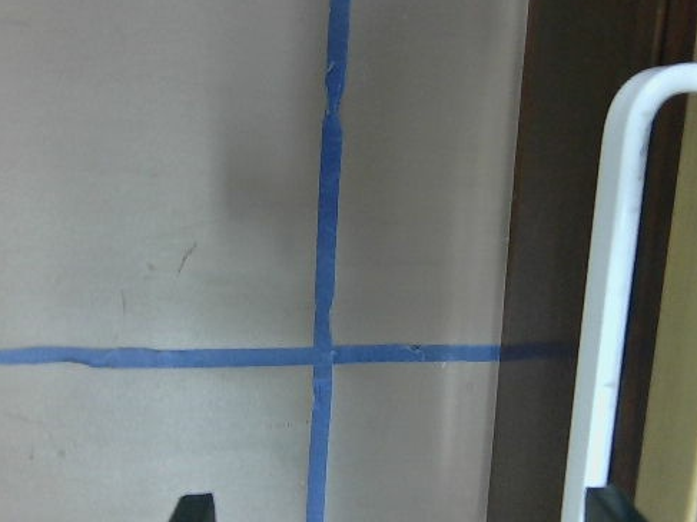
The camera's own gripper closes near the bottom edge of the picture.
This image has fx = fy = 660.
How far to the side of the end effector does the white handle at (647, 90) lie? (in cm)
right: 7.0
What forward distance along the approach axis separates the fingertips from the white handle at (647, 90)? (in cm) Number only.
3.3
In the picture from the camera on the wrist, what's the up/down difference between the white handle at (647, 90) and the gripper's direction line? (in cm)
up: 10.4
